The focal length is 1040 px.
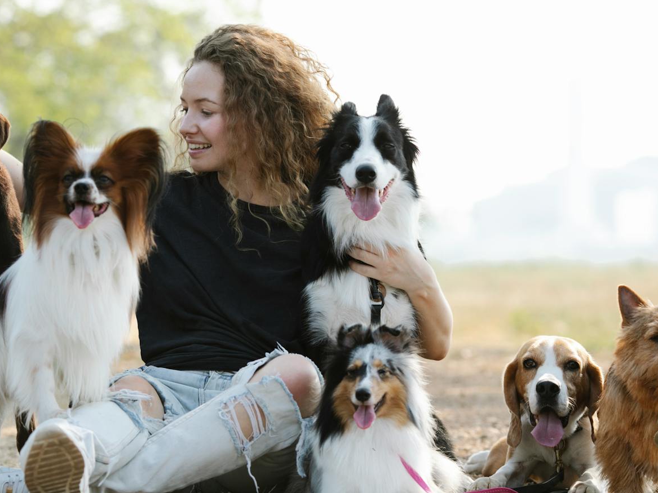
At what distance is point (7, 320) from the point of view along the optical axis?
3.69 m

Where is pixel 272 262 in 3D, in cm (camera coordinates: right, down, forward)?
(-25, 7, 457)

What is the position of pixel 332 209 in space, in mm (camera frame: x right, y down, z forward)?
(13, -155, 4321)

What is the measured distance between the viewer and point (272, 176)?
4.72m

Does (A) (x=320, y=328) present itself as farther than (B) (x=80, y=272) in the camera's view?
Yes

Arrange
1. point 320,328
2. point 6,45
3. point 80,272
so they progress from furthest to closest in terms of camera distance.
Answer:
point 6,45, point 320,328, point 80,272

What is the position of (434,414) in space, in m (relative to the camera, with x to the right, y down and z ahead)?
(0.44, 0.71, 4.44)

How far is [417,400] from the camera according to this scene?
13.2ft

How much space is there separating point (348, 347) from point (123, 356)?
7.38m

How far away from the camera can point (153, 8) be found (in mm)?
21311

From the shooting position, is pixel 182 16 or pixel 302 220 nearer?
pixel 302 220

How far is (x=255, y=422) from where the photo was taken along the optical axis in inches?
156

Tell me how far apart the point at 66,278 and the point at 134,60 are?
18480 millimetres

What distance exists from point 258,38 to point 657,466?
257 cm

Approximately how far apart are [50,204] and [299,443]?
138 centimetres

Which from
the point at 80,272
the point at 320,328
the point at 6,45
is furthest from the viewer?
the point at 6,45

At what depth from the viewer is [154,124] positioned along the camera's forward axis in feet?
82.4

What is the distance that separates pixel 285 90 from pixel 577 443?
202 cm

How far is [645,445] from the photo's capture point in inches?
157

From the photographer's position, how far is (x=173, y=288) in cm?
444

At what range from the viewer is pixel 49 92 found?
2071 cm

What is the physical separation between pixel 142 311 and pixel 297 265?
71cm
